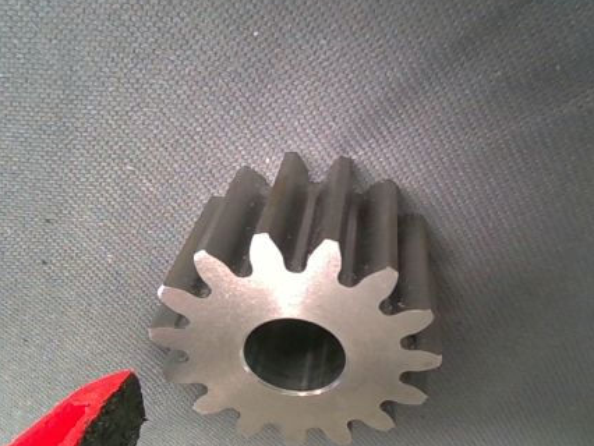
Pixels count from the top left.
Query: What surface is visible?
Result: Grey woven fabric
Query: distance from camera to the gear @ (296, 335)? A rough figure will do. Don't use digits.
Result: nine centimetres
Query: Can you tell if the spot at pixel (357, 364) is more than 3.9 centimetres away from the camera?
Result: yes
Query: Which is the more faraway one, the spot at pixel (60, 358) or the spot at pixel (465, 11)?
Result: the spot at pixel (60, 358)
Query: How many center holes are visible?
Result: One
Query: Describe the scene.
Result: A silver metal gear with long straight teeth and a round hole through its center sits on a grey woven surface. A red and black tip, likely part of the gripper, pokes in at the lower left. Nothing else is on the surface.
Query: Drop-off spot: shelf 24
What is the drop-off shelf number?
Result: The drop-off shelf number is 24.
